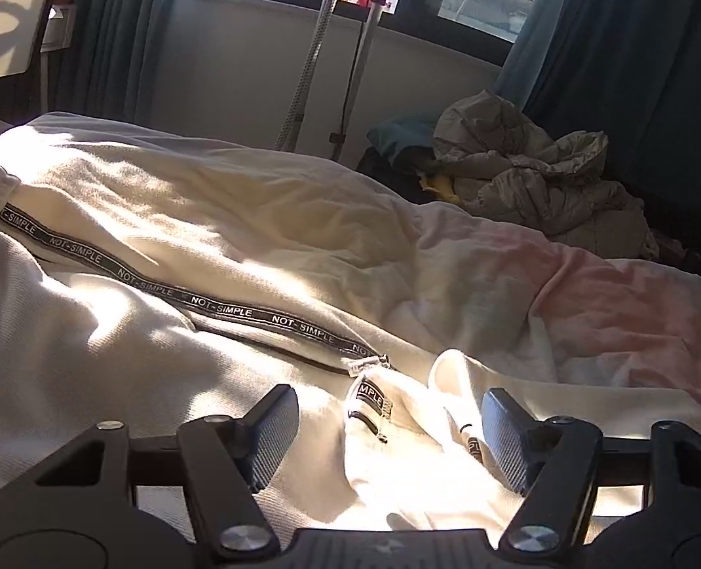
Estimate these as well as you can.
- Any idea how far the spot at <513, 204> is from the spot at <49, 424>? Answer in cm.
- 115.0 cm.
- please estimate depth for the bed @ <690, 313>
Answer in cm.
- 58.2 cm.
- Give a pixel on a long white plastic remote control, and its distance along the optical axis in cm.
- No long white plastic remote control in this image.
